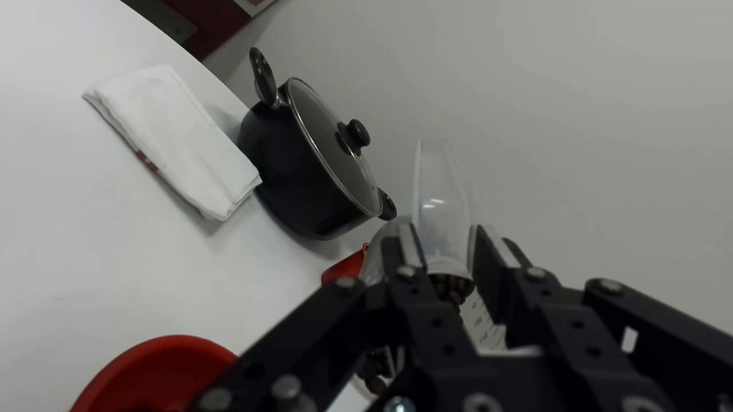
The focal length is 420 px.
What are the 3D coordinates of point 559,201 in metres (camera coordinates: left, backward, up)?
(-0.377, -0.824, 0.010)

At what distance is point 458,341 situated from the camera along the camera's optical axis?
0.092 m

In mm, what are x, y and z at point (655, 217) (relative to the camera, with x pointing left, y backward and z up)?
(-520, -756, -18)

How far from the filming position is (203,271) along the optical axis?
0.386m

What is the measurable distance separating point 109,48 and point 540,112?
73.7 cm

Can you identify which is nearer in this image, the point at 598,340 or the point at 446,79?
the point at 598,340

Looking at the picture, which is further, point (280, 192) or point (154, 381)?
point (280, 192)

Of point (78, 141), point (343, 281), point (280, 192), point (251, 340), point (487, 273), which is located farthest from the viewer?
point (280, 192)

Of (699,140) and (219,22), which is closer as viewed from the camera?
(699,140)

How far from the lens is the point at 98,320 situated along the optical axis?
0.903ft

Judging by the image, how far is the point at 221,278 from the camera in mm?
403

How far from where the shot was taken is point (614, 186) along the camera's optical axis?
78.5 centimetres

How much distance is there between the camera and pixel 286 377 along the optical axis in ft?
0.287

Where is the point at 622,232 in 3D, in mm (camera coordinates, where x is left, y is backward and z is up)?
(-473, -778, -47)

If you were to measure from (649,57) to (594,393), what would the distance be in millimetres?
888

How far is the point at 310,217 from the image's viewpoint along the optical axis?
56.8 centimetres

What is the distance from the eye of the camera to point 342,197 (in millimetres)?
544

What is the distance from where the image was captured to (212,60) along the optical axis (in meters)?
1.276

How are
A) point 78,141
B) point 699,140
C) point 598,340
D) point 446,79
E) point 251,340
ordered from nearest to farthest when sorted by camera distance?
1. point 598,340
2. point 78,141
3. point 251,340
4. point 699,140
5. point 446,79

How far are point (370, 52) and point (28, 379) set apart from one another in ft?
3.118

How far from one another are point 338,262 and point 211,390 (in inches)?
21.82

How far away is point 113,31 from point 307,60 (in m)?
0.683

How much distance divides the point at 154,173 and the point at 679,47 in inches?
34.09
